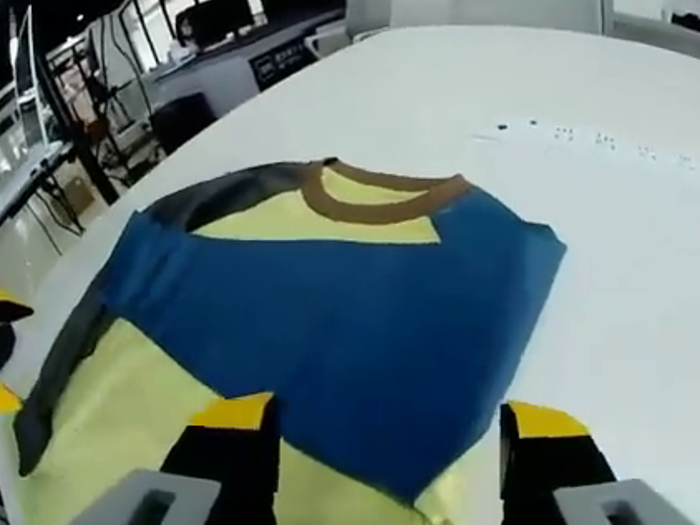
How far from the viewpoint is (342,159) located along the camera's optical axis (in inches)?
12.82

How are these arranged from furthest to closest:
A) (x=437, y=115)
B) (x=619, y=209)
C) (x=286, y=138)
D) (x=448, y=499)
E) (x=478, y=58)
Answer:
(x=478, y=58)
(x=286, y=138)
(x=437, y=115)
(x=619, y=209)
(x=448, y=499)

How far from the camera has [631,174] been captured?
8.19 inches

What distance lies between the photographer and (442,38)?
63.3 cm

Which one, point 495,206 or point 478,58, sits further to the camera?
point 478,58

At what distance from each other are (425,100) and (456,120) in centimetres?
7.8

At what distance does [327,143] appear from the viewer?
1.185 ft

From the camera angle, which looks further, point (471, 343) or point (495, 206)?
point (495, 206)

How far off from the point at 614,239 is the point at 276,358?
0.709 ft

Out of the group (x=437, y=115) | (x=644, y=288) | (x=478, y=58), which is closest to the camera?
(x=644, y=288)

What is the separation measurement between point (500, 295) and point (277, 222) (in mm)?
175

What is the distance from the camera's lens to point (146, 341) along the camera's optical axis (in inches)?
8.63

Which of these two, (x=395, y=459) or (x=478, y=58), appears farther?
(x=478, y=58)

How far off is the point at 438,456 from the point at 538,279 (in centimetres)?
10.6

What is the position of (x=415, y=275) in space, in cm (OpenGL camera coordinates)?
(3.7, -0.8, -19.6)

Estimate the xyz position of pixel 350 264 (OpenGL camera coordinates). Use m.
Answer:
(0.001, -0.001, -0.215)

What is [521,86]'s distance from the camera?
1.192ft

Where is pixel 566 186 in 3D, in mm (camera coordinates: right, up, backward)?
(159, 55, -219)

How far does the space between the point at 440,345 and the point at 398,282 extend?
0.047 metres

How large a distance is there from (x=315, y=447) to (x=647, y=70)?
0.669 m

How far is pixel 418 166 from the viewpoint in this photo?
0.931ft

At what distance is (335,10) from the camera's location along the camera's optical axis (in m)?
1.940

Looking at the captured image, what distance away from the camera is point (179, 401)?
17.8 cm
